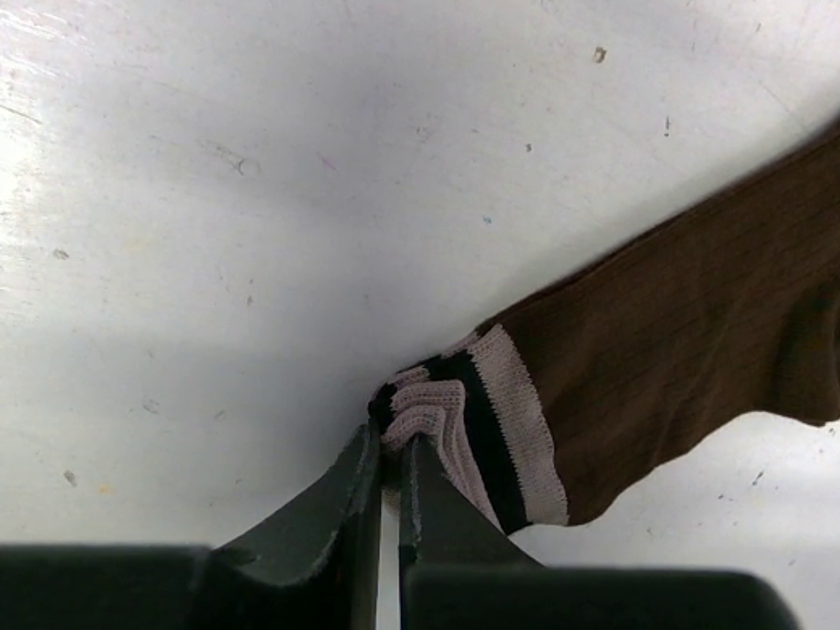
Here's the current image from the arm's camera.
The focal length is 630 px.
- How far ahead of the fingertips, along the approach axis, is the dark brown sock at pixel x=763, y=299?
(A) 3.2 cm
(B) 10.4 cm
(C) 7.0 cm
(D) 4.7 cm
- (D) 4.7 cm
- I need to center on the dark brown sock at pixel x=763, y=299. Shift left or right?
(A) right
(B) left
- (A) right
